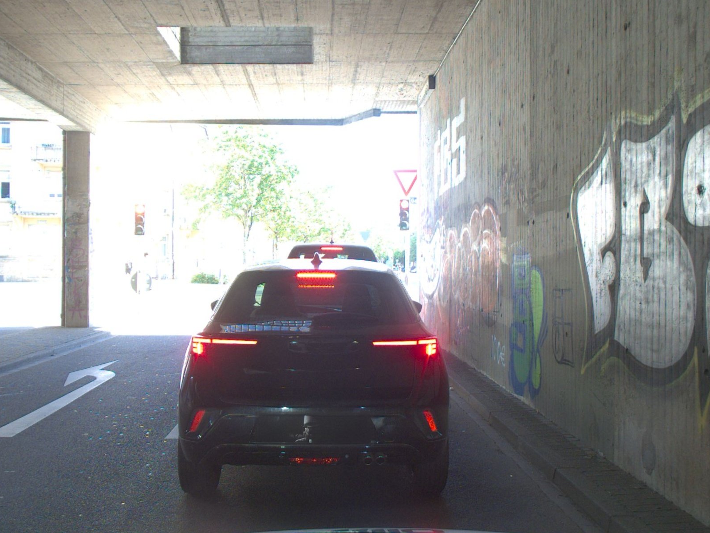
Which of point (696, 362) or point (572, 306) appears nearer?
point (696, 362)

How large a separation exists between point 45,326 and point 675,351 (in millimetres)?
15224

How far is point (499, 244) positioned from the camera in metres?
8.93

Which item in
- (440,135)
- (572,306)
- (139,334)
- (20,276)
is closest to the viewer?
(572,306)

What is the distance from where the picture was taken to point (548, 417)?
683 centimetres

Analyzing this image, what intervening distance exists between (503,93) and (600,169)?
321cm

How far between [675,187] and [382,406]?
2255 mm

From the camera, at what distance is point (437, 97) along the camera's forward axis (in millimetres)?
13525

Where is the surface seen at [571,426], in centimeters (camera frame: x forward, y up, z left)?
(628, -133, -189)

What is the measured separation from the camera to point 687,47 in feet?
14.2

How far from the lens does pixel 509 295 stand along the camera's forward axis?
27.6 feet

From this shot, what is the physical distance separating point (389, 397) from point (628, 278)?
207 cm

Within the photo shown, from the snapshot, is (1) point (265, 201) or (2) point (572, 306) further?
(1) point (265, 201)

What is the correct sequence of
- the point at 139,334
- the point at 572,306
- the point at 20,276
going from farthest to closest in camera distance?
the point at 20,276, the point at 139,334, the point at 572,306

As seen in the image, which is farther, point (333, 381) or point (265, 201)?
point (265, 201)

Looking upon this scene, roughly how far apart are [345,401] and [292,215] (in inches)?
2237

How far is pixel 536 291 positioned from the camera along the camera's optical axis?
7.32m

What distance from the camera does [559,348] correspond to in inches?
260

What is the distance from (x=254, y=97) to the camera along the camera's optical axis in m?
15.1

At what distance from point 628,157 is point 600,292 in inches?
42.3

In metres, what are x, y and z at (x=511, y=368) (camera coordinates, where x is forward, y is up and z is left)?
(8.33, -1.12, -1.81)

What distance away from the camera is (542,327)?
23.5 ft

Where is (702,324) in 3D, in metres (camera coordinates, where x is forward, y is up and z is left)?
(4.22, -0.32, -2.04)
